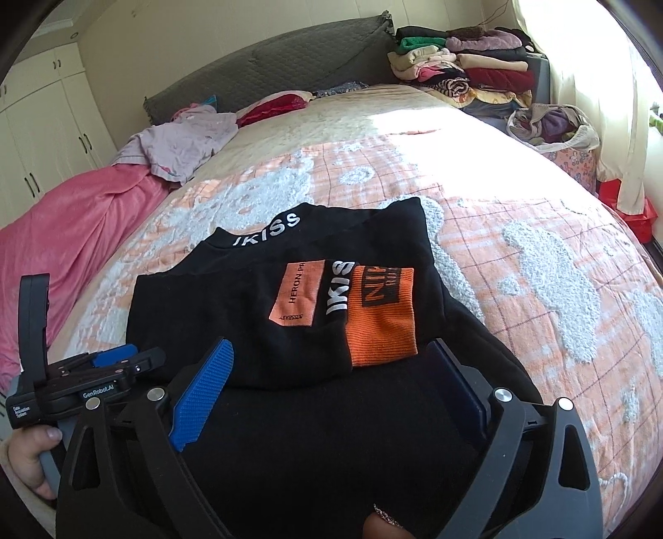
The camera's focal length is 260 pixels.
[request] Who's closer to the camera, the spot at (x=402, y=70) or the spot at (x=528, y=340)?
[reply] spot at (x=528, y=340)
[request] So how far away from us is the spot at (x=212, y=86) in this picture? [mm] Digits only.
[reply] 1471
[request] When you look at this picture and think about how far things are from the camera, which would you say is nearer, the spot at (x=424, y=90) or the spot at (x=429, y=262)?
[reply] spot at (x=429, y=262)
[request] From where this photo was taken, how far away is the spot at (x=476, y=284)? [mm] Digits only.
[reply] 198
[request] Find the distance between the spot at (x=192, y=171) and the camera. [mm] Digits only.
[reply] 761
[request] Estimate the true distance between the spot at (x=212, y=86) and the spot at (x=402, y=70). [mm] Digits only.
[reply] 1444
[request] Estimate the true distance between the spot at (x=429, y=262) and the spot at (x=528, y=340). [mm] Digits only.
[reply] 109
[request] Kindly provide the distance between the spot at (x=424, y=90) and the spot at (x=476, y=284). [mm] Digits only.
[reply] 1493
